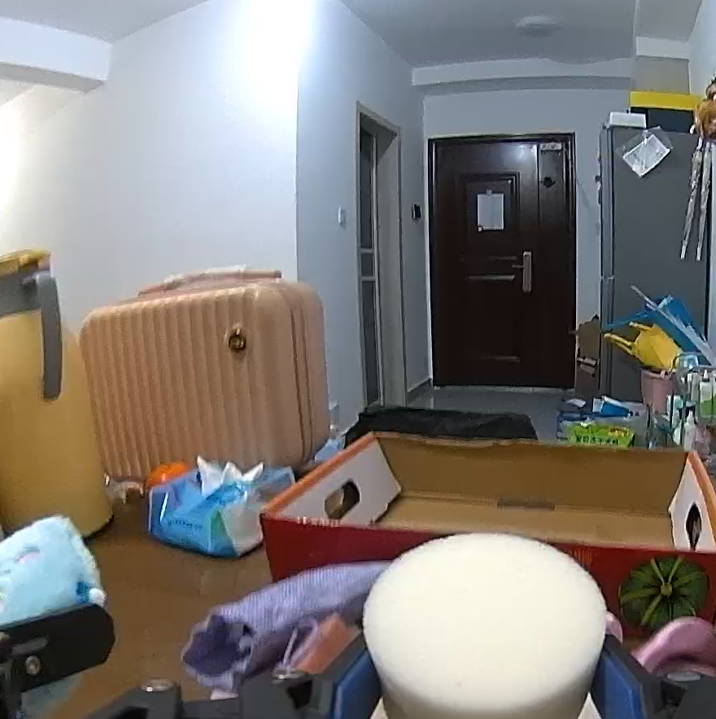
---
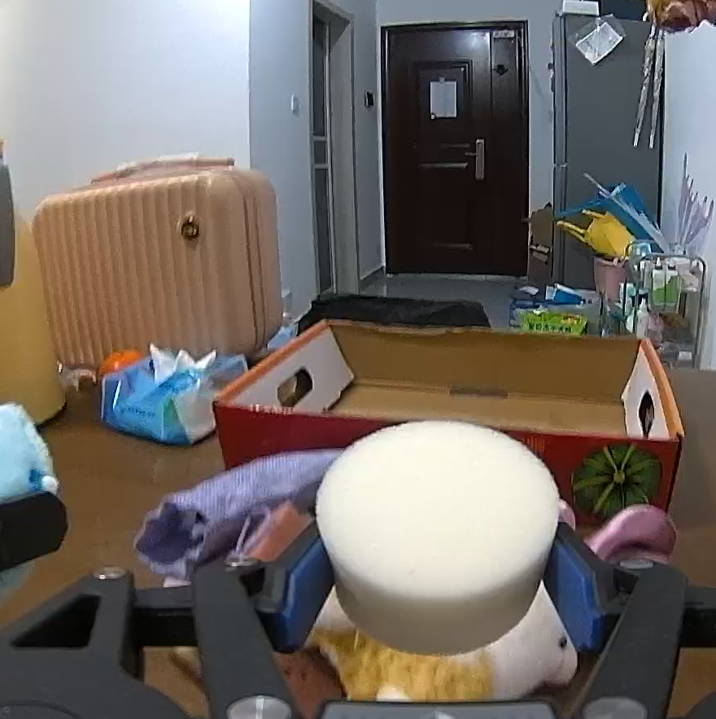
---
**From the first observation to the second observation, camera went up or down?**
Down.

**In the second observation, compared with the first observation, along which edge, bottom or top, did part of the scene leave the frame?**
Top.

